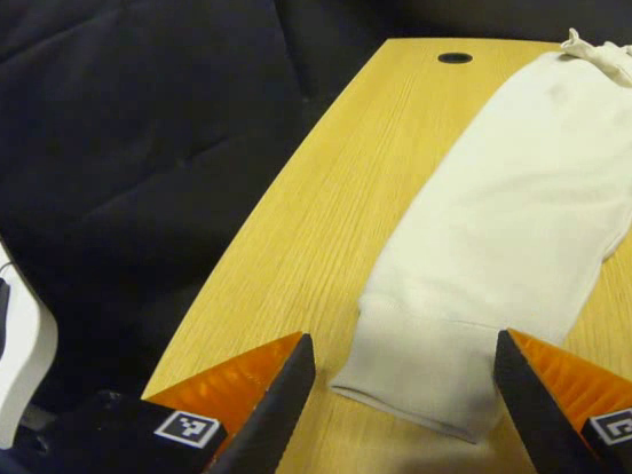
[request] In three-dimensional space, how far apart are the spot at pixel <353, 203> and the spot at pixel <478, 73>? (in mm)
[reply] About 290 mm, straight-line.
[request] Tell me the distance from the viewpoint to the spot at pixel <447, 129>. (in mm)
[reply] That's 294 mm.
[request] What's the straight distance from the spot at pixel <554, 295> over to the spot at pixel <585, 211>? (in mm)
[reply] 76 mm or so.
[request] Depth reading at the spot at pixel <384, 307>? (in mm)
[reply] 175 mm.
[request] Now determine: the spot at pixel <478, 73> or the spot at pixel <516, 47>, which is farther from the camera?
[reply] The more distant is the spot at pixel <516, 47>.
